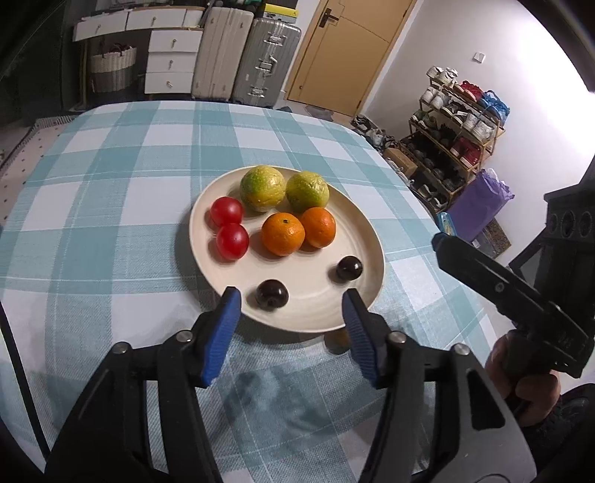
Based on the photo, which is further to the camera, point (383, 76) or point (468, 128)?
point (383, 76)

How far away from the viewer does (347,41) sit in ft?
5.146

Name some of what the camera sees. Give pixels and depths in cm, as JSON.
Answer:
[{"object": "plate", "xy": [205, 207], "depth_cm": 20.8}, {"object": "checked counter", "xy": [112, 186], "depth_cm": 20.2}]

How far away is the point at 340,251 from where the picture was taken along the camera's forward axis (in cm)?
24.8

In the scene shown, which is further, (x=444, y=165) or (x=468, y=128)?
(x=444, y=165)

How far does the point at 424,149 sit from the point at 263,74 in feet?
4.322

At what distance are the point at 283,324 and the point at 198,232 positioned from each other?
0.105 meters

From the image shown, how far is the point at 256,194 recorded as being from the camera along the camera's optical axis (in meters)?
0.212

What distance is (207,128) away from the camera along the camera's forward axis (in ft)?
1.107

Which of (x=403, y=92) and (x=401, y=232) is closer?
(x=401, y=232)

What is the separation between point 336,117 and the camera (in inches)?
81.61

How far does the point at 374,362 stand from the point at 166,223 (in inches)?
8.27

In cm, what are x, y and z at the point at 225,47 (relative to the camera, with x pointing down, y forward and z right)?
(-118.7, 106.3, -42.2)

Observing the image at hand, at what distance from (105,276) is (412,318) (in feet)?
1.030

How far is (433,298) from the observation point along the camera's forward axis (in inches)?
10.12

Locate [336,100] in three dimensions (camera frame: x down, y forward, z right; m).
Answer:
(-1.410, 2.130, 0.484)

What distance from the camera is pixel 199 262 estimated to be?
0.159 meters

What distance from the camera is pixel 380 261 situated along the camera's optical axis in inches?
9.00
